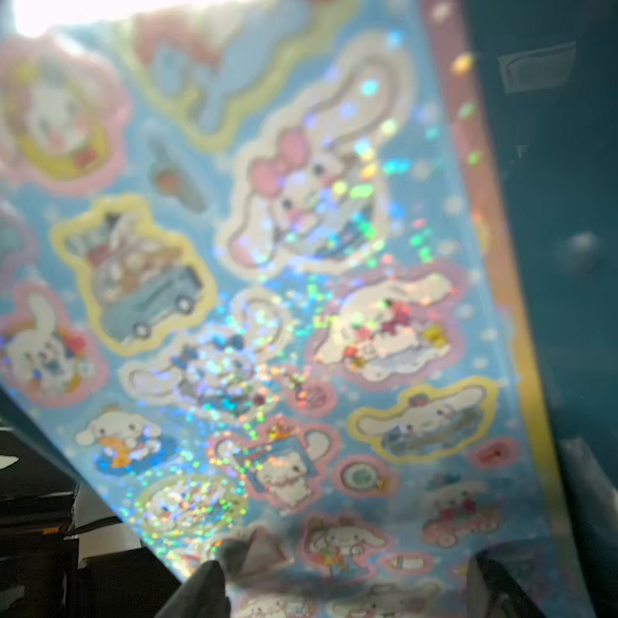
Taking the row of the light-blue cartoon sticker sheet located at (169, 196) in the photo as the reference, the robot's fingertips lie below it.
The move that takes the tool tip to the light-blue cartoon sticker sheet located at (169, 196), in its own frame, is 2.6 cm to the left, 8.1 cm up and 0.3 cm back.
